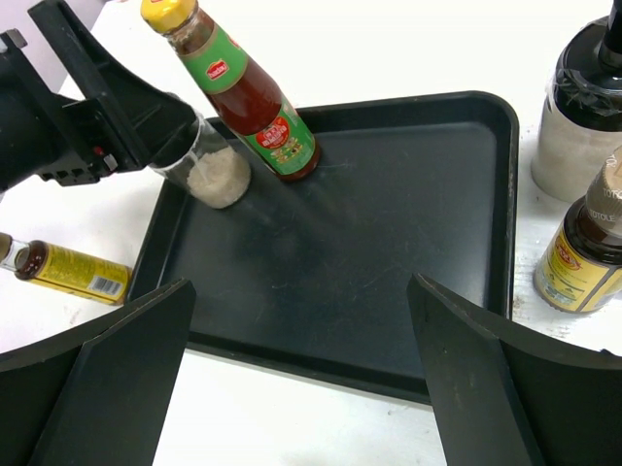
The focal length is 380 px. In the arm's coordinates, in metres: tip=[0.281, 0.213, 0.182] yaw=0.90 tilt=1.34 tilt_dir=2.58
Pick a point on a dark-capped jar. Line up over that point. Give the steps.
Dark-capped jar: at (583, 116)
Going straight down, the gripper lands at: (395, 347)
Gap right in the image ≈ 0.130 m
Gap up in the image ≈ 0.092 m
Image right, in the arm's axes = (cos(yaw), sin(yaw)) = (cos(0.90), sin(0.90)) = (0.622, 0.783)
Image up, in the arm's axes = (-sin(yaw), cos(yaw)) = (-0.783, 0.622)
Move = gap right × image right + gap up × image up = 0.130 × (0.622, 0.783) + 0.092 × (-0.783, 0.622) = (0.009, 0.159) m
New position = tip + move = (0.281, 0.213) + (0.009, 0.159) = (0.290, 0.372) m
Length of the move = √(0.009² + 0.159²) = 0.159 m
Lined up before the move (within 0.02 m)? 0.159 ≥ 0.02, so no
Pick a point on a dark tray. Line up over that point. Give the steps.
Dark tray: at (408, 243)
Going straight down, the gripper lands at: (395, 347)
Gap right in the image ≈ 0.019 m
Gap up in the image ≈ 0.079 m
Image right, in the arm's axes = (cos(yaw), sin(yaw)) = (cos(0.90), sin(0.90)) = (0.622, 0.783)
Image up, in the arm's axes = (-sin(yaw), cos(yaw)) = (-0.783, 0.622)
Move = gap right × image right + gap up × image up = 0.019 × (0.622, 0.783) + 0.079 × (-0.783, 0.622) = (-0.050, 0.064) m
New position = tip + move = (0.281, 0.213) + (-0.050, 0.064) = (0.231, 0.277) m
Length of the move = √((-0.050)² + 0.064²) = 0.081 m
Lined up before the move (within 0.02 m)? 0.081 ≥ 0.02, so no
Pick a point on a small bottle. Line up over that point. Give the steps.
Small bottle: at (577, 258)
Going straight down, the gripper lands at: (395, 347)
Gap right in the image ≈ 0.108 m
Gap up in the image ≈ 0.018 m
Image right, in the arm's axes = (cos(yaw), sin(yaw)) = (cos(0.90), sin(0.90)) = (0.622, 0.783)
Image up, in the arm's axes = (-sin(yaw), cos(yaw)) = (-0.783, 0.622)
Move = gap right × image right + gap up × image up = 0.108 × (0.622, 0.783) + 0.018 × (-0.783, 0.622) = (0.053, 0.096) m
New position = tip + move = (0.281, 0.213) + (0.053, 0.096) = (0.334, 0.309) m
Length of the move = √(0.053² + 0.096²) = 0.110 m
Lined up before the move (within 0.02 m)? 0.110 ≥ 0.02, so no
